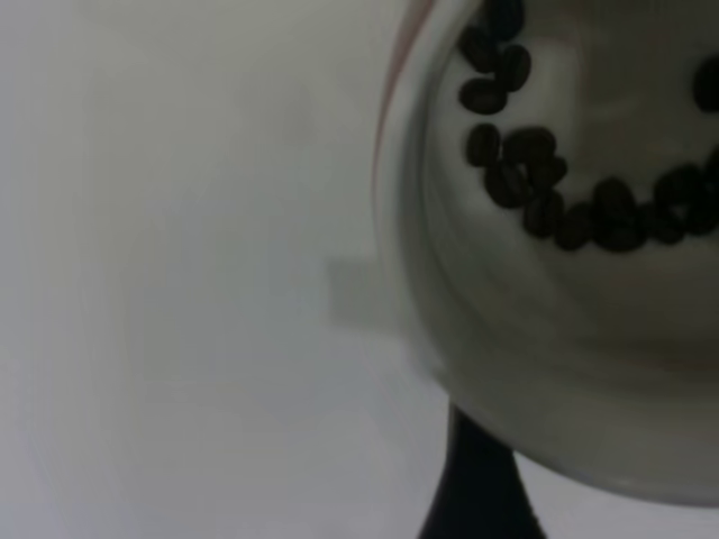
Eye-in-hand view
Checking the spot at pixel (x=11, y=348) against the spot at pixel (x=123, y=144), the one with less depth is the spot at pixel (x=123, y=144).
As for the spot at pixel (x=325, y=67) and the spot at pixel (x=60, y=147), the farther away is the spot at pixel (x=60, y=147).
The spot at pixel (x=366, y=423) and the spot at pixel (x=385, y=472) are 19 millimeters apart.
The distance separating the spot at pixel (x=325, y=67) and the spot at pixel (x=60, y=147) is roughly 85 millimeters.
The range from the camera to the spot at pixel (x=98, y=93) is 193 millimeters.
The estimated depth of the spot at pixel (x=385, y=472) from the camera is 227 millimeters.
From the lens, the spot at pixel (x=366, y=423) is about 220 millimeters away.
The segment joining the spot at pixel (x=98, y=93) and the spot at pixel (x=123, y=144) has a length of 15 millimeters.
